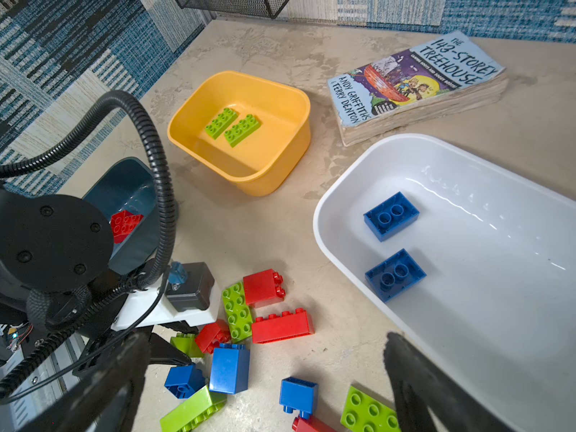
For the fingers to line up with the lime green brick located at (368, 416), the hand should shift 95 mm right.
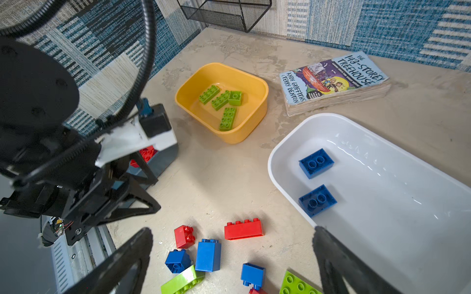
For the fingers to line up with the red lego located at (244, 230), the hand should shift 19 mm right.
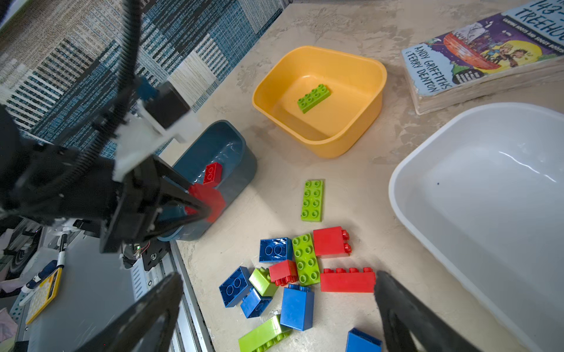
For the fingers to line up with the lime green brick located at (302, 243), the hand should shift 34 mm right.
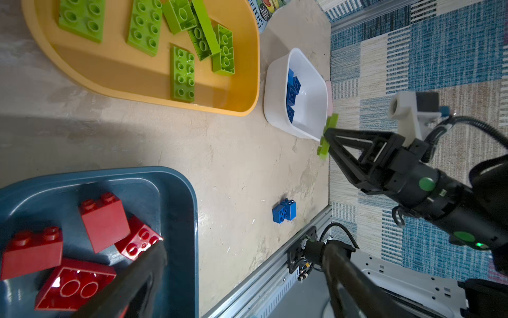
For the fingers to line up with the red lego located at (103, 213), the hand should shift 136 mm left.
